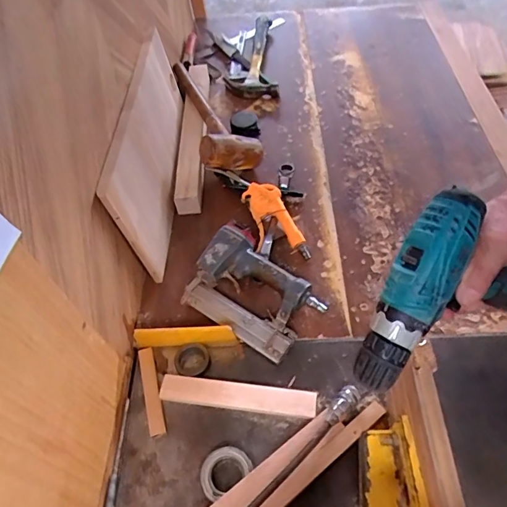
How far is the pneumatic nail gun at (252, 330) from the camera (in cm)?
63.4
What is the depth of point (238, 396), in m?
0.551
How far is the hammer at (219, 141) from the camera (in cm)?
89.6
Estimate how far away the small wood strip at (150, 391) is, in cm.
57.7
